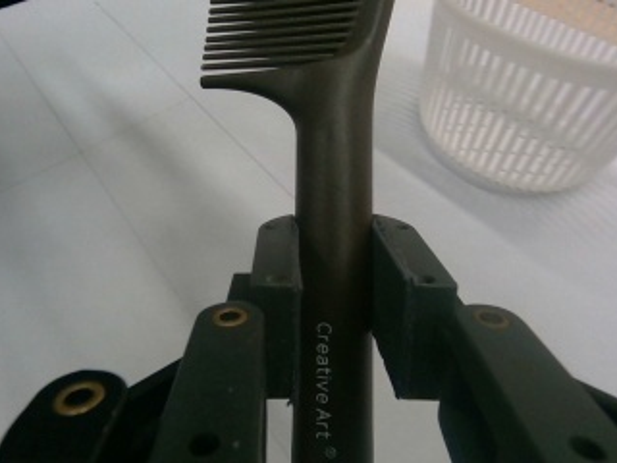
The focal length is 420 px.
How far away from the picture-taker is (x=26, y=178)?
0.282m

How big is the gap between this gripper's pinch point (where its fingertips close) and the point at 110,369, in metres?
0.156

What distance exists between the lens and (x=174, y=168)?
0.284 metres

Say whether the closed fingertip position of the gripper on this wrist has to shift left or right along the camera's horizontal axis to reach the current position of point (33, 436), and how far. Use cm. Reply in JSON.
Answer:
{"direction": "left", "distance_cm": 3.9}

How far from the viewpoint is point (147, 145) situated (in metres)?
0.297

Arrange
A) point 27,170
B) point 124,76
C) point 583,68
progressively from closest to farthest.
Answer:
1. point 583,68
2. point 27,170
3. point 124,76

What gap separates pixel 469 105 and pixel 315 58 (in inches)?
7.16

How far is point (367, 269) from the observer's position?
0.296 ft

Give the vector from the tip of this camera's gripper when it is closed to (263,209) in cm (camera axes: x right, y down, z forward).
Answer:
(-3.4, -2.0, 15.0)

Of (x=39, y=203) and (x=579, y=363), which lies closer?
(x=579, y=363)

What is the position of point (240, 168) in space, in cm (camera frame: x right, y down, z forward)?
(-4.7, -4.2, 28.3)

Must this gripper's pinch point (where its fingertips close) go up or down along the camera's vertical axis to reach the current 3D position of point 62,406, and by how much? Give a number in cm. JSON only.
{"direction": "down", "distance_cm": 1.7}

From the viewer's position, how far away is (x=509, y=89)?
0.704ft

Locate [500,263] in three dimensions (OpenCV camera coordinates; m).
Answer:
(0.107, 0.018, 0.238)

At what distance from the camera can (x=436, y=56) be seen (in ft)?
0.822

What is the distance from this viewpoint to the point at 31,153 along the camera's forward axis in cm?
29.5

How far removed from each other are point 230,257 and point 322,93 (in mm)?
171

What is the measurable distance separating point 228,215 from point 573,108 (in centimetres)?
19.3

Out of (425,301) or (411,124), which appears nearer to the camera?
(425,301)

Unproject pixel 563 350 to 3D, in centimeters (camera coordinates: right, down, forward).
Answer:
(12.6, 5.9, 21.0)

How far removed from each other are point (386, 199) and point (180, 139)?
15.3 centimetres

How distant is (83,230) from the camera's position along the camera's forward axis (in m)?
0.257

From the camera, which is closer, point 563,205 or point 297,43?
point 297,43

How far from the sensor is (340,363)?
86 mm

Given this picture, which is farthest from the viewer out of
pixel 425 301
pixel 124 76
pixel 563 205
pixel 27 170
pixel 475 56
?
pixel 124 76

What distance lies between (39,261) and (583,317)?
305 mm

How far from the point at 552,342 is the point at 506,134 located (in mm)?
112
